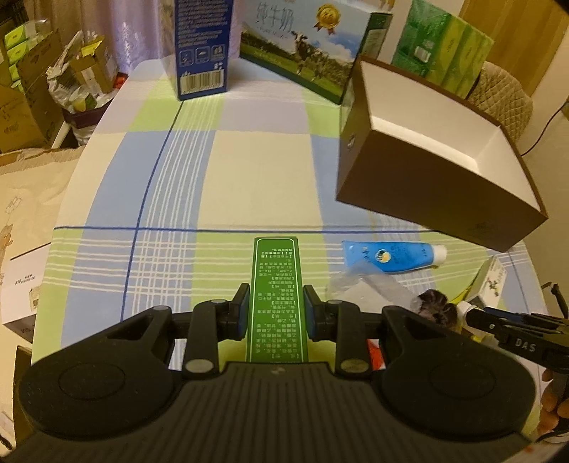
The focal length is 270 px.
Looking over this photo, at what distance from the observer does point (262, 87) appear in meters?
0.463

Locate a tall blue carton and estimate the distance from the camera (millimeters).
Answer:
(201, 46), 338 millimeters

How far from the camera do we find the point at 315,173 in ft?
1.185

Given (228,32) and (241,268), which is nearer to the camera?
(241,268)

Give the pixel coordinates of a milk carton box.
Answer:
[306,46]

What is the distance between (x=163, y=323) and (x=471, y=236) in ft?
1.385

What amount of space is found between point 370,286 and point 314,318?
19.9 centimetres

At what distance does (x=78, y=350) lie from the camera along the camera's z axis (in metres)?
0.054

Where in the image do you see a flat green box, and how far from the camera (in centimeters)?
(276, 285), 13.9 centimeters

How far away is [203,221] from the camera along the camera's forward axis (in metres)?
0.296

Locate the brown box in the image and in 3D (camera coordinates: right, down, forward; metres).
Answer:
[437, 164], at (0.176, -0.068, 0.248)

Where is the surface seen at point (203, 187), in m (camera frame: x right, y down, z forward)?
(-0.093, -0.048, 0.321)

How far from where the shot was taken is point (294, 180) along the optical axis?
0.348 metres

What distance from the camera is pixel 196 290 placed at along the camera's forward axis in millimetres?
254

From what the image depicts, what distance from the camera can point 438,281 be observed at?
0.299 m

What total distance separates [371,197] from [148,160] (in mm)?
304

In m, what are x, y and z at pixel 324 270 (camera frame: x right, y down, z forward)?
(0.051, 0.049, 0.287)

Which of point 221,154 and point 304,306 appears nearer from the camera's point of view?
point 304,306

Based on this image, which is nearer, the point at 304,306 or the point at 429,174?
the point at 304,306

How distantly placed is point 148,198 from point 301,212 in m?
0.190

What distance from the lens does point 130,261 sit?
25.5 cm
